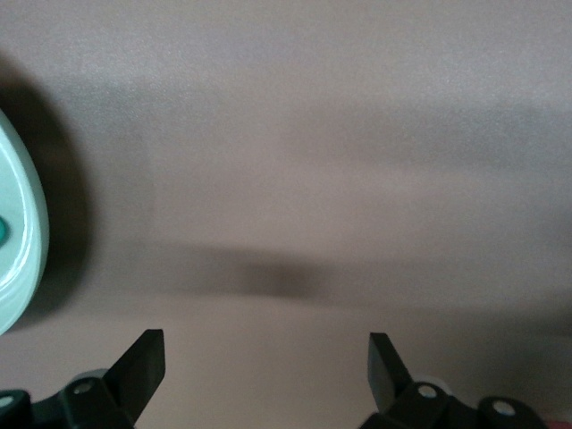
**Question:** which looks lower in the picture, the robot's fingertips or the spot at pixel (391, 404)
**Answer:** The spot at pixel (391, 404).

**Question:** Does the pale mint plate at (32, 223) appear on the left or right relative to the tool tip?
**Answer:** Left.

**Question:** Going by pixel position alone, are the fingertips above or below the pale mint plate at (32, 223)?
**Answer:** Below.

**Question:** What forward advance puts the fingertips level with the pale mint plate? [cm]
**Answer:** 1.9 cm.

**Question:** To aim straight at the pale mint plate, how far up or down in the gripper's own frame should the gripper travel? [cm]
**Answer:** 5.8 cm up.

